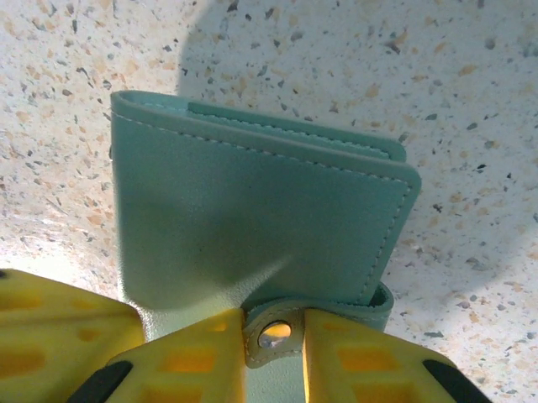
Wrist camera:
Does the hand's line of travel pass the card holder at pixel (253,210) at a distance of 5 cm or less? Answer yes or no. yes
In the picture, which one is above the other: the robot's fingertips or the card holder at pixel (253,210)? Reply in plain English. In the picture, the card holder at pixel (253,210) is above the robot's fingertips.
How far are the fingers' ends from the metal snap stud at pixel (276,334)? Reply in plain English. I estimate 0.5 cm.
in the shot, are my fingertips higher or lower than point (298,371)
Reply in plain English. In the shot, the fingertips appear higher than point (298,371).
